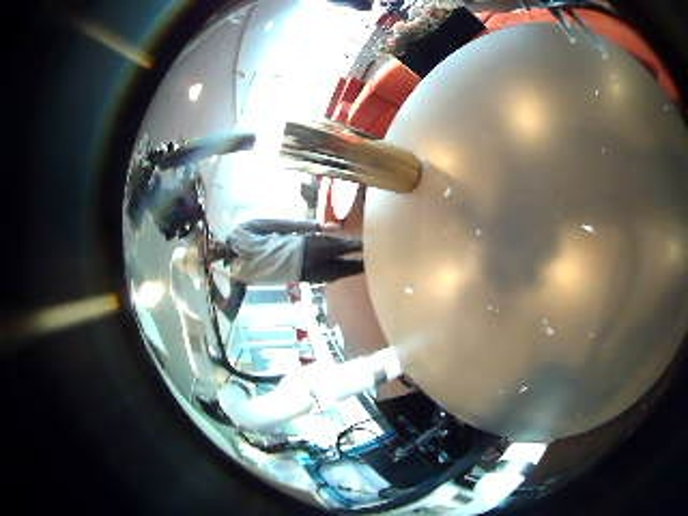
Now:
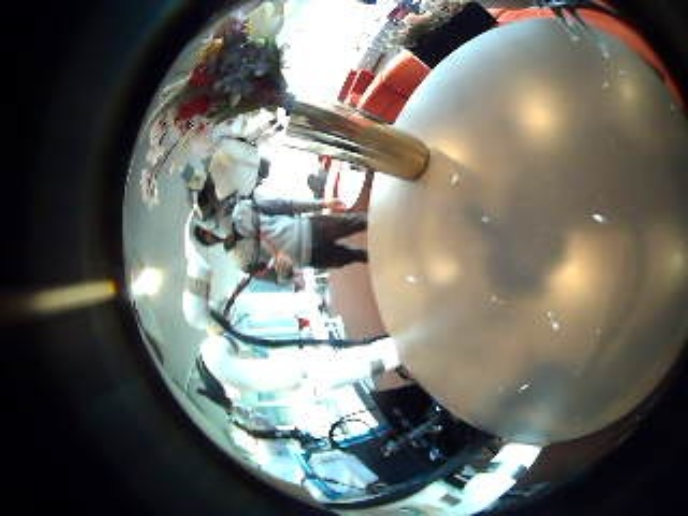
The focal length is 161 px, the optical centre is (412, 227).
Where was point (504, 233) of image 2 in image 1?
[497, 242]
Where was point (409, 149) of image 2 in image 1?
[401, 163]
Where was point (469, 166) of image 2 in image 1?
[462, 178]
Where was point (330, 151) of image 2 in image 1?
[320, 169]
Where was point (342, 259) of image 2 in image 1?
[339, 273]
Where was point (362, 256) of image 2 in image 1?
[358, 269]
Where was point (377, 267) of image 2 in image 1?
[374, 279]
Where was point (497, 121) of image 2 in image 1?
[487, 132]
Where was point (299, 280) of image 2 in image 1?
[295, 291]
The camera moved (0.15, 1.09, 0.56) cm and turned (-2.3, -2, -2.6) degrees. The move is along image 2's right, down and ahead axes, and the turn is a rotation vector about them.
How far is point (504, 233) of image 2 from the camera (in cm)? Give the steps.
Same point in image 1: (497, 242)
Lens distortion: too large to triangulate
Depth by eye: about 20.9 cm
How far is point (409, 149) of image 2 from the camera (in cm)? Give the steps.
Same point in image 1: (401, 163)
Lens distortion: small
Corrected for the turn = (401, 163) rotated by (2.3, 2, 2.6) degrees = (410, 155)
Disparity in y = 155 - 149 = 6 px, too small to triangulate
Depth by eye: about 30.0 cm
